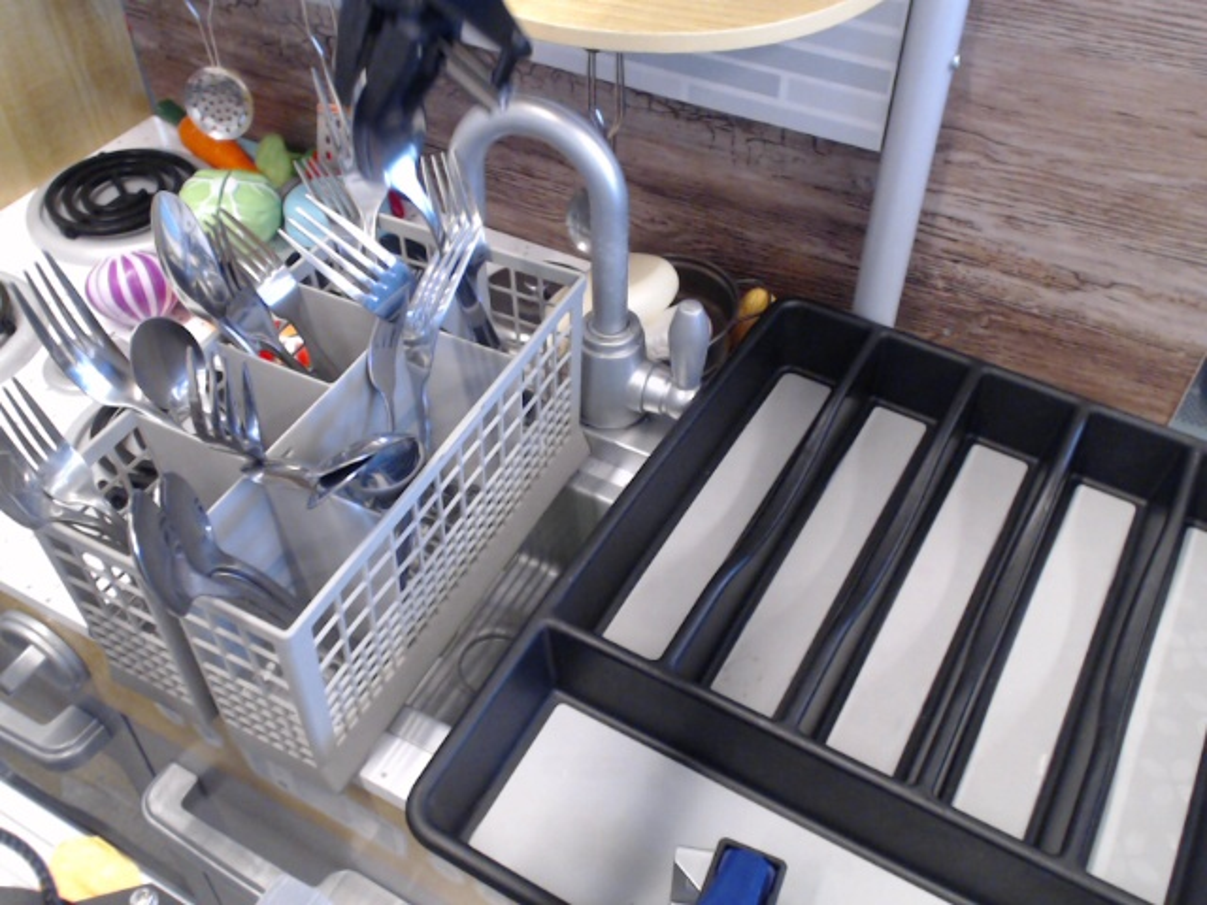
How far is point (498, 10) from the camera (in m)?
0.40
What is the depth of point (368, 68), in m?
0.44
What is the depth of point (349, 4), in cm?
41.3
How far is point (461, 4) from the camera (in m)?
0.39
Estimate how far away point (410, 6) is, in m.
0.41
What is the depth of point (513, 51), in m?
0.39
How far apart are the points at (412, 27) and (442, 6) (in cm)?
1.4
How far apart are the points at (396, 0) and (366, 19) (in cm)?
1.3
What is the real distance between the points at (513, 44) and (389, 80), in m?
0.06
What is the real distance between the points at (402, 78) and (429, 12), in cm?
2.5
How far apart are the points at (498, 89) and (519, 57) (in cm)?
1.7
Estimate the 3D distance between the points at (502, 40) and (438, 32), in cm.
2.8
